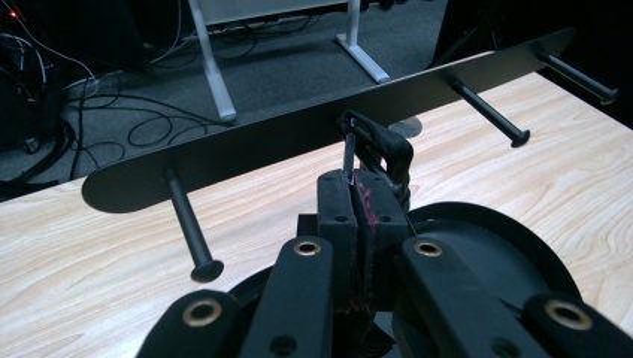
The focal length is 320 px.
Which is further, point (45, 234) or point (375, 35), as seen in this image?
point (375, 35)

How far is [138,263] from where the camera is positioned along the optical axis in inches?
11.46

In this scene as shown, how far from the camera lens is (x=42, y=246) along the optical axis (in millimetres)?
302

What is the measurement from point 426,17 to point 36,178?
217.2 cm

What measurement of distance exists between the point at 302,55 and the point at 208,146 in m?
1.73

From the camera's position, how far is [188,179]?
11.5 centimetres

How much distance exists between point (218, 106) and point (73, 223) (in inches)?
45.40

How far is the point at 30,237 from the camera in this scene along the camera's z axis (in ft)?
1.01

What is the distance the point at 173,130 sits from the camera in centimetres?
135.8

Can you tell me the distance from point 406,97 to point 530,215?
0.26m

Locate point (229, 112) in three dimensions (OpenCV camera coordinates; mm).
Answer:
(-363, -279, 1365)

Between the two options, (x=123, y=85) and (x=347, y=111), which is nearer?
(x=347, y=111)

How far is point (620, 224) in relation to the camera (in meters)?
0.31

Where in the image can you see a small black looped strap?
[384, 145]

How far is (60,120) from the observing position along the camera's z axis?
1.36m

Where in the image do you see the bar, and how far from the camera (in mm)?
(285, 142), 125 mm

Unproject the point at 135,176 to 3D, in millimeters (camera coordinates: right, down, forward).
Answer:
(-58, -1, 103)

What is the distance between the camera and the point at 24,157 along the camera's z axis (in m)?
1.26

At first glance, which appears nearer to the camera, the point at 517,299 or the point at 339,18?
the point at 517,299
